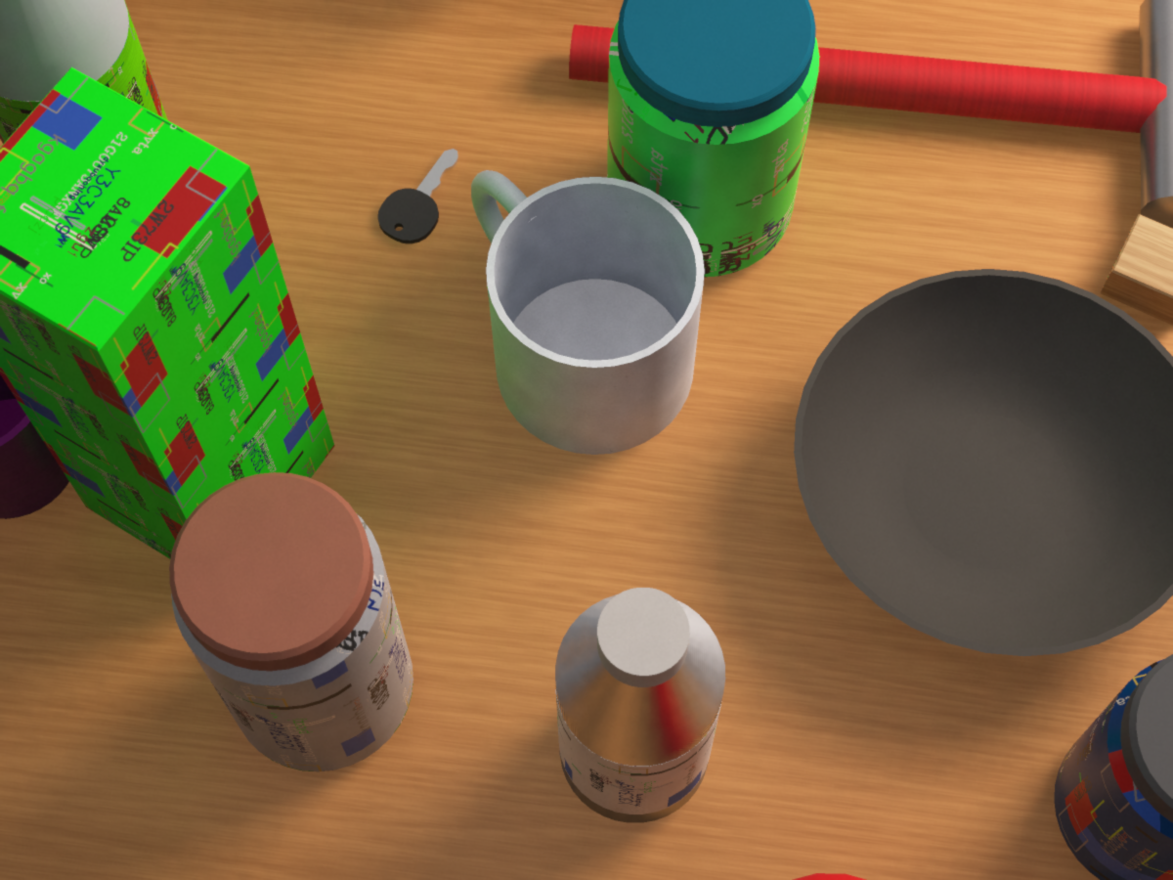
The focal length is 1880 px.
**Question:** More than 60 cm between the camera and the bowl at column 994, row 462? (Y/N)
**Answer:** Y

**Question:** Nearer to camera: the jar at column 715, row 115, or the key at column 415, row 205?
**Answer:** jar

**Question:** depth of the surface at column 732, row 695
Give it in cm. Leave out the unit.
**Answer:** 75.1

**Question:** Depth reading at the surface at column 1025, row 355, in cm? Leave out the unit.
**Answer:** 79.6

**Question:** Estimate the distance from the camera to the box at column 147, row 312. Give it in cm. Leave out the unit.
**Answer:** 58.5

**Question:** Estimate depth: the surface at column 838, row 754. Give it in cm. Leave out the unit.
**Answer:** 74.1

